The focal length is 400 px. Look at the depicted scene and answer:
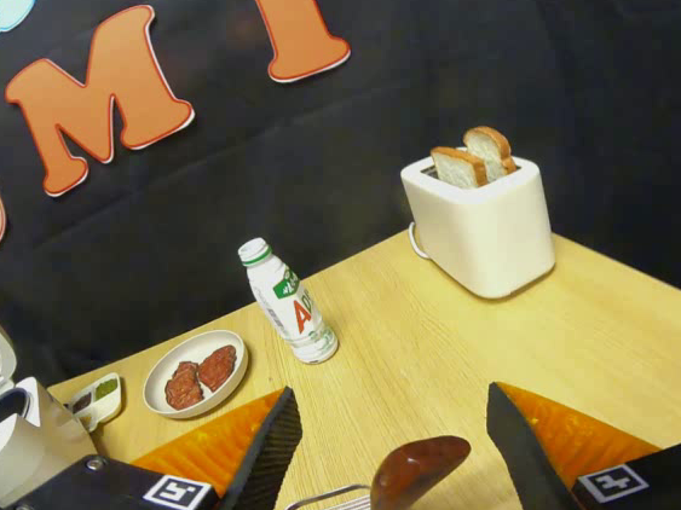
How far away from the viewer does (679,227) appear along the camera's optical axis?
0.579m

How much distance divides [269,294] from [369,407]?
0.171 m

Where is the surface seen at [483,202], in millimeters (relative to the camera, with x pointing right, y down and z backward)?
(137, -56, -350)

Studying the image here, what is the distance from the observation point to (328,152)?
680mm

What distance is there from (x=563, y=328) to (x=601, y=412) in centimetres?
12.0

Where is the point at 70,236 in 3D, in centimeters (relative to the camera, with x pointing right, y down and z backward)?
(-56.1, -2.7, -65.8)

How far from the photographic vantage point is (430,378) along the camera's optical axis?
36.2 centimetres

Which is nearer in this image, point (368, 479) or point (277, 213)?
point (368, 479)

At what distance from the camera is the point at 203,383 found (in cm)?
49.7

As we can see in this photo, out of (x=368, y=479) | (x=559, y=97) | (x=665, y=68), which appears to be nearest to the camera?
(x=368, y=479)

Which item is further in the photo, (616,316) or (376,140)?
(376,140)

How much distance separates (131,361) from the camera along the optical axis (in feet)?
2.214

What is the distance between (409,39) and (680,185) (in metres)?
0.644

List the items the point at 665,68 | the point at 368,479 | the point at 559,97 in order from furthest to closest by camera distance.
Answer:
the point at 559,97 → the point at 665,68 → the point at 368,479

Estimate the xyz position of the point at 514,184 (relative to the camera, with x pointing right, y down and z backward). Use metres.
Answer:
(0.170, -0.077, -0.344)

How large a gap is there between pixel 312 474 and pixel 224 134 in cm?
59.8

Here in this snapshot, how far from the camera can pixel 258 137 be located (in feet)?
2.122

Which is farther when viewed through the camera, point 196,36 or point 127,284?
point 127,284

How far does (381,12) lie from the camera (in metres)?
0.581

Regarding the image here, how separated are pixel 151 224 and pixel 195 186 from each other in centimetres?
12.3

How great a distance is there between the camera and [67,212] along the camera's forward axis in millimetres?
633

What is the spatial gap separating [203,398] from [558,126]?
2.923ft

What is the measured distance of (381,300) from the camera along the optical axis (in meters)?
0.525
